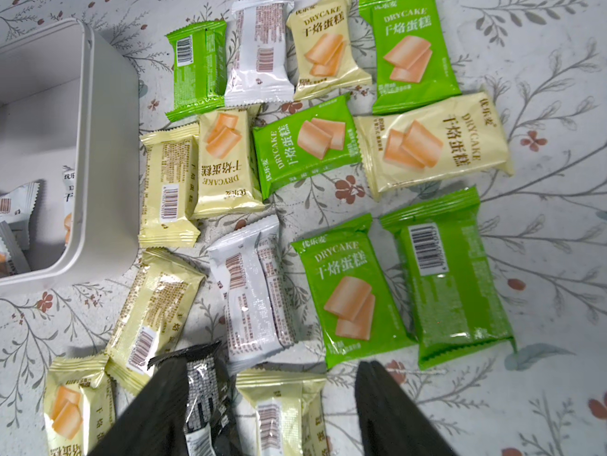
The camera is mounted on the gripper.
Question: Split the photo with one vertical cut so the pale yellow packet at 447,139 and the white cookie packet at 258,81 land in different parts: is the pale yellow packet at 447,139 in the right or left part?
A. right
B. left
Answer: A

Question: Hauling the pale yellow packet at 447,139 over to the white cookie packet at 258,81, which side of the pale yellow packet at 447,139 is the leading side, left or right?
A. left
B. right
Answer: A

Question: Suppose the robot wants the floral-print table cover at 585,17 to leave its view as fast as possible. Should it rotate the camera left or right?
A. right
B. left
Answer: B

